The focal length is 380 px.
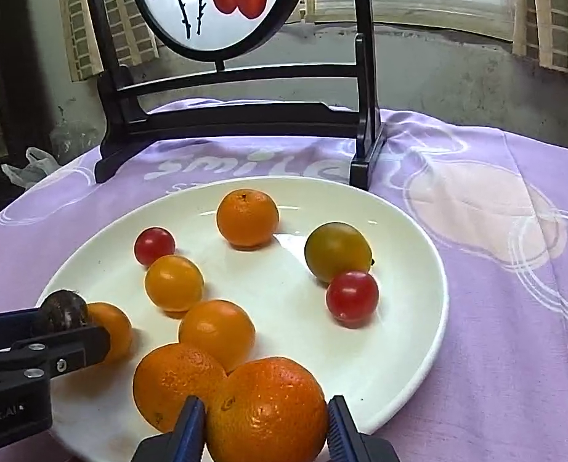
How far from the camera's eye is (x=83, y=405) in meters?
0.168

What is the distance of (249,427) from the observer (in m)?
0.096

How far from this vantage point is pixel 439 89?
2.955ft

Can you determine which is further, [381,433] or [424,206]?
[424,206]

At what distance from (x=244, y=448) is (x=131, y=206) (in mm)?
324

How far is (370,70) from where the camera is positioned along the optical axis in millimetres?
359

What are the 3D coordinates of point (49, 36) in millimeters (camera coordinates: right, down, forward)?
(-904, -849, 1177)

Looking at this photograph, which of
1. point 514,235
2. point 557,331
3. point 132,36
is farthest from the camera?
point 132,36

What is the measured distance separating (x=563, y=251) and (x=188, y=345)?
0.283 metres

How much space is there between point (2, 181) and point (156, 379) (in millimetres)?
1731

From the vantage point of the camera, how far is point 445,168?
1.193ft

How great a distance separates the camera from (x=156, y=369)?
0.144 m

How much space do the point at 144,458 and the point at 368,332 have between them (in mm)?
147

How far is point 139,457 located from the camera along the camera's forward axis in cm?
7.7

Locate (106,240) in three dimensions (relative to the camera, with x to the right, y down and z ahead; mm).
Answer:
(-140, 3, 280)

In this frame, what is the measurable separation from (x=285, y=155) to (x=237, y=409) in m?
0.359

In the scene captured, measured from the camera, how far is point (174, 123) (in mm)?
486

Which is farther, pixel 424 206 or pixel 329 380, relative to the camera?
pixel 424 206

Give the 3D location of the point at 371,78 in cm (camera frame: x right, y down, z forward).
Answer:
(8.9, -16.1, 36.4)

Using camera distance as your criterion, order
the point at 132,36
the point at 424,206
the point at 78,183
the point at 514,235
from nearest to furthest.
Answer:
the point at 514,235 < the point at 424,206 < the point at 78,183 < the point at 132,36

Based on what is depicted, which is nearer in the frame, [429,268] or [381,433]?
[381,433]

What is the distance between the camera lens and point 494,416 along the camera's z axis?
15.3 centimetres

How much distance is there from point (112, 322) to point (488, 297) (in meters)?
0.232
